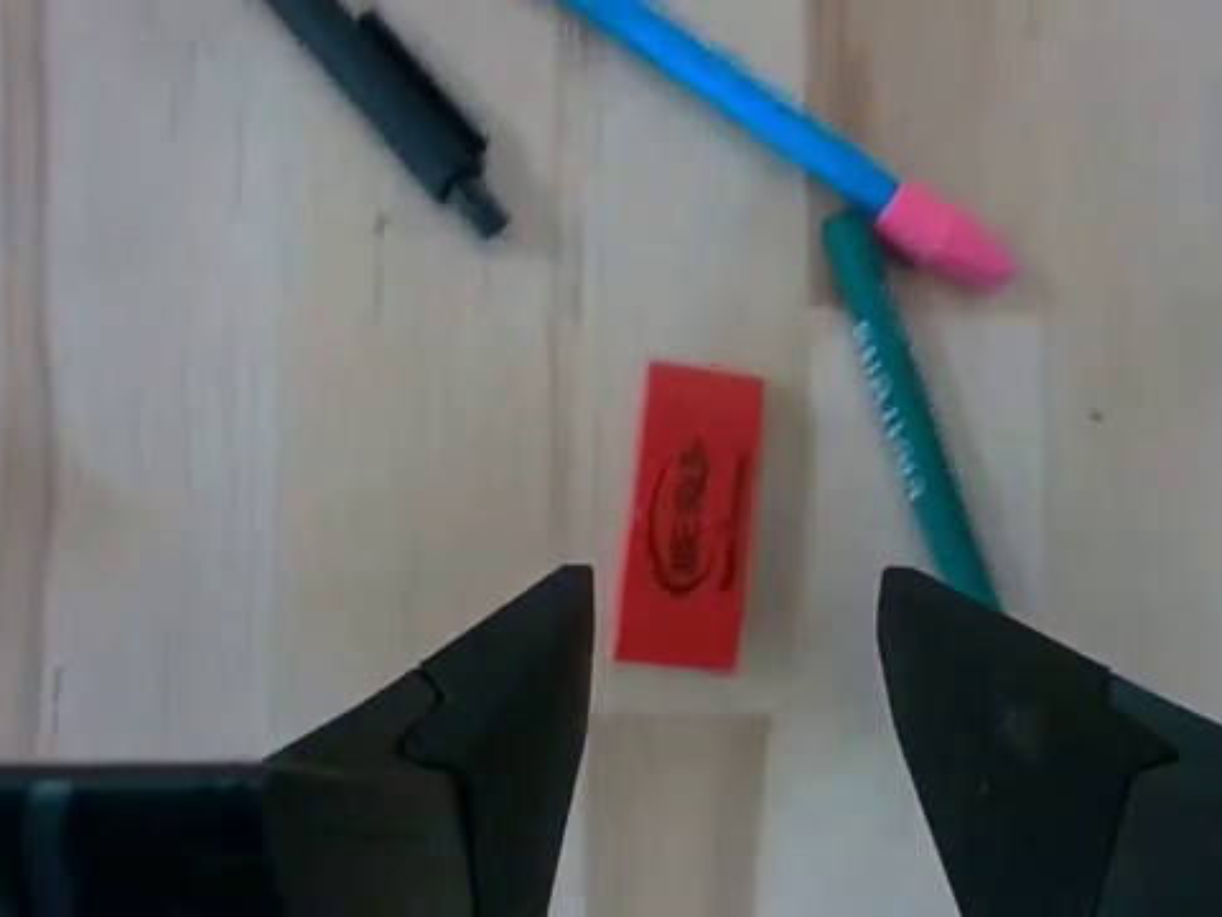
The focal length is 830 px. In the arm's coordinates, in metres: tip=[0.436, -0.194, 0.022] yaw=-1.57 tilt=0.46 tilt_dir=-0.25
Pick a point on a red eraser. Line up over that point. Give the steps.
Red eraser: pixel (683, 589)
Going straight down, the gripper lands at: (716, 597)
Gap right in the image ≈ -0.005 m
Gap up in the image ≈ 0.001 m
Image right, in the arm's axes = (cos(yaw), sin(yaw)) = (cos(-1.57), sin(-1.57)) = (0.001, -1.000)
Image up, in the arm's axes = (-sin(yaw), cos(yaw)) = (1.000, 0.001)
Move = gap right × image right + gap up × image up = -0.005 × (0.001, -1.000) + 0.001 × (1.000, 0.001) = (0.001, 0.005) m
Target = tip + move = (0.436, -0.194) + (0.001, 0.005) = (0.437, -0.189) m
Length of the move = √(0.001² + 0.005²) = 0.005 m
Lined up to begin with (within 0.02 m)? 0.005 < 0.02, so yes
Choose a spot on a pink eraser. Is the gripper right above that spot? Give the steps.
Pink eraser: pixel (927, 227)
Going straight down, the gripper lands at: (716, 597)
Gap right in the image ≈ 0.036 m
Gap up in the image ≈ 0.062 m
Image right, in the arm's axes = (cos(yaw), sin(yaw)) = (cos(-1.57), sin(-1.57)) = (0.001, -1.000)
Image up, in the arm's axes = (-sin(yaw), cos(yaw)) = (1.000, 0.001)
Move = gap right × image right + gap up × image up = 0.036 × (0.001, -1.000) + 0.062 × (1.000, 0.001) = (0.062, -0.036) m
Target = tip + move = (0.436, -0.194) + (0.062, -0.036) = (0.498, -0.230) m
Length of the move = √(0.062² + (-0.036)²) = 0.072 m
Lined up (within 0.02 m)? 0.072 ≥ 0.02, so no
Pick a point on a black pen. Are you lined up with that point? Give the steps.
Black pen: pixel (423, 126)
Going straight down, the gripper lands at: (716, 597)
Gap right in the image ≈ -0.048 m
Gap up in the image ≈ 0.077 m
Image right, in the arm's axes = (cos(yaw), sin(yaw)) = (cos(-1.57), sin(-1.57)) = (0.001, -1.000)
Image up, in the arm's axes = (-sin(yaw), cos(yaw)) = (1.000, 0.001)
Move = gap right × image right + gap up × image up = -0.048 × (0.001, -1.000) + 0.077 × (1.000, 0.001) = (0.077, 0.048) m
Target = tip + move = (0.436, -0.194) + (0.077, 0.048) = (0.513, -0.146) m
Length of the move = √(0.077² + 0.048²) = 0.091 m
Lined up (within 0.02 m)? 0.091 ≥ 0.02, so no
